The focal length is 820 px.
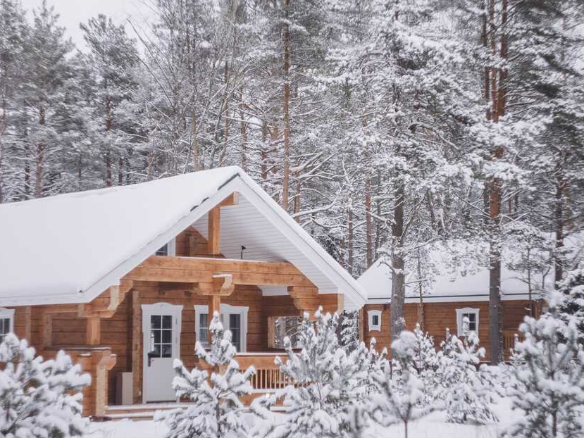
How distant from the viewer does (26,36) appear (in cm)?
3493

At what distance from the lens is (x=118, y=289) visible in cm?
1495

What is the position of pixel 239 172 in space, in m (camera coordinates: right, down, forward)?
(-1.10, -0.96, 17.04)

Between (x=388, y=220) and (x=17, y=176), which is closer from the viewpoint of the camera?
(x=388, y=220)

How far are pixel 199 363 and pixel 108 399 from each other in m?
3.91

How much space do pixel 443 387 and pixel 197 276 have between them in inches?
225

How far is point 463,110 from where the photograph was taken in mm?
23548

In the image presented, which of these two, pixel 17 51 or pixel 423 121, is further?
pixel 17 51

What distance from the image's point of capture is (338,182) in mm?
34149

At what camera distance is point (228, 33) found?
26.2 metres

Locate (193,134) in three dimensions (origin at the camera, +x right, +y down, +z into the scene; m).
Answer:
(-3.26, -2.78, 26.99)

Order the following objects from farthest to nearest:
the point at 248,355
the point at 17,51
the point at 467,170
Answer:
the point at 17,51, the point at 467,170, the point at 248,355

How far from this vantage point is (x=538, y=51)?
23848mm

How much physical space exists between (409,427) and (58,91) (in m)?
26.7

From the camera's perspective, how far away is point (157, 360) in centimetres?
1895

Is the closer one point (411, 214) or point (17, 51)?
point (411, 214)

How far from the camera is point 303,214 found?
91.3ft

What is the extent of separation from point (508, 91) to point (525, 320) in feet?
60.6

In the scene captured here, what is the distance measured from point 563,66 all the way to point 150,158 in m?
17.8

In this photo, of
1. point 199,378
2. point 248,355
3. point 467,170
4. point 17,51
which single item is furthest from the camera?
point 17,51

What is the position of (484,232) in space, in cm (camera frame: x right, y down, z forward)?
(554, 38, 2341)

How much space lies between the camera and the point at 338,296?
18.8m

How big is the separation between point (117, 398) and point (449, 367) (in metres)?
7.32
